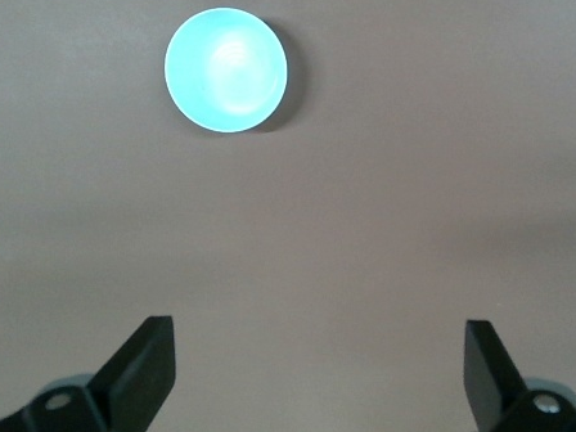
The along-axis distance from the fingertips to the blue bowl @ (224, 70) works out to 36.8 cm.
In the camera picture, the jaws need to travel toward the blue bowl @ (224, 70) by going up.
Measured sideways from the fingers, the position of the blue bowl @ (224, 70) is 12.3 cm left.
